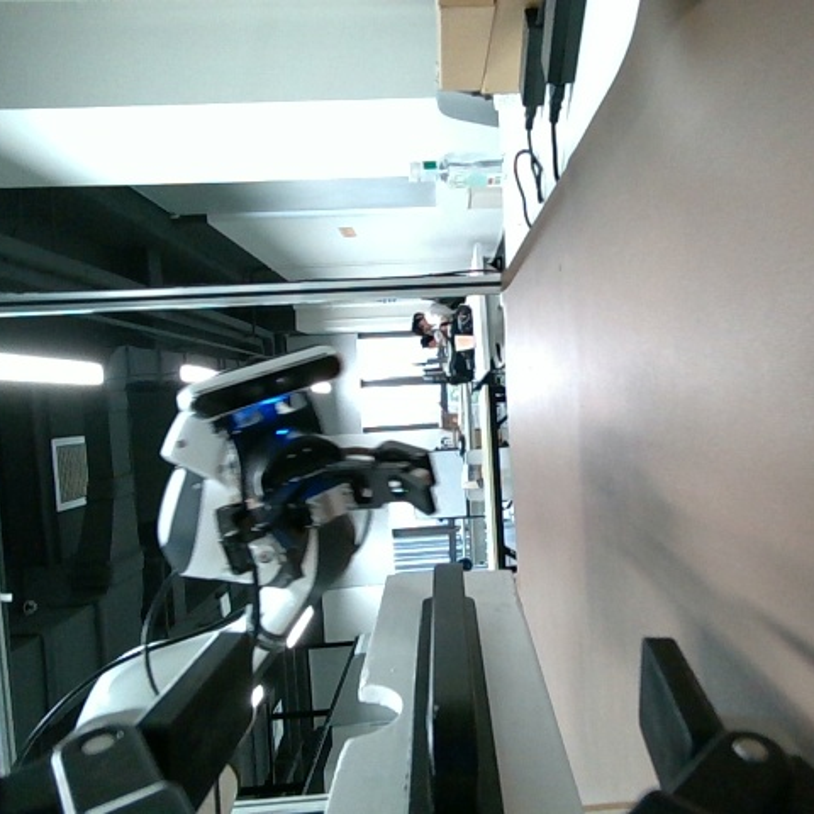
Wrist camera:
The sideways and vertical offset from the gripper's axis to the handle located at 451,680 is 0.1 in left and 1.5 in down.
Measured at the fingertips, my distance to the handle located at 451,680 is 2.5 in.
